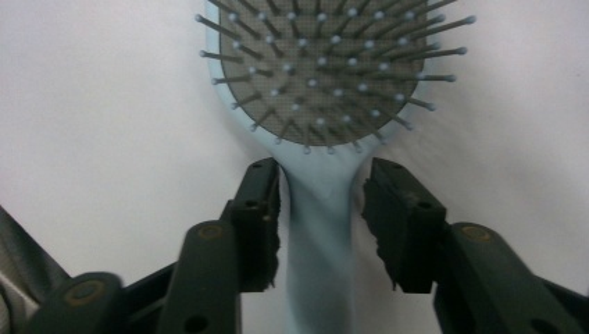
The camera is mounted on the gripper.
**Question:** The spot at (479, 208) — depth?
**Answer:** 0.118 m.

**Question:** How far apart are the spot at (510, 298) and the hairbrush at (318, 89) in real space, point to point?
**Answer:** 0.063 m.

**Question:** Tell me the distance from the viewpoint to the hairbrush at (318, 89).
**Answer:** 0.085 m.

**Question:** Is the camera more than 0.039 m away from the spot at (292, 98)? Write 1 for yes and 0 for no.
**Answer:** 1

